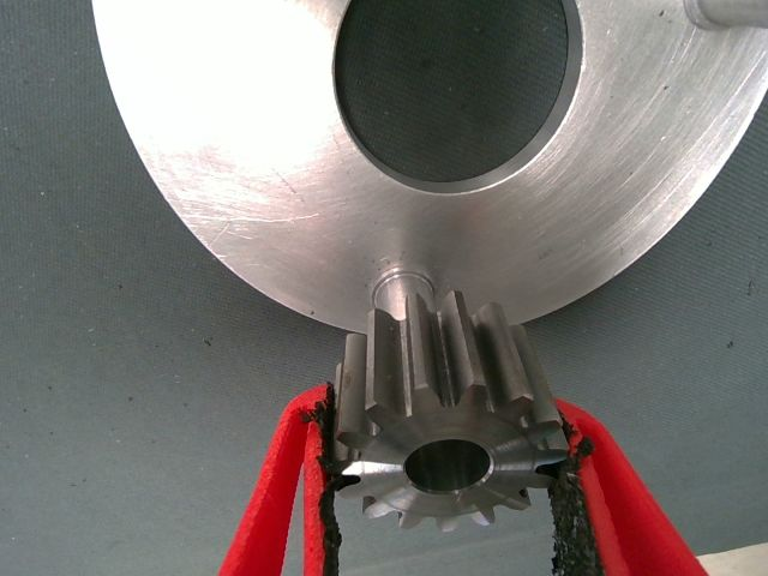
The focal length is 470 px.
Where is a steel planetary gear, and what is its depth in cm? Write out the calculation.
Pixel: (449, 425)
Edge pixels: (337, 411), (557, 411)
Apparent size = 557 - 337 = 220 px
Physical size ≈ 3.6 cm
Depth = focal length × physical size / apparent size = 470 × 3.6 / 220 = 7.7 cm
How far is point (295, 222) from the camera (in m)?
0.110
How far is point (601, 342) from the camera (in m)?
0.147
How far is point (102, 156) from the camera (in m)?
0.101
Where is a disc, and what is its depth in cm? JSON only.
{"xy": [222, 84], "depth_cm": 9.2}
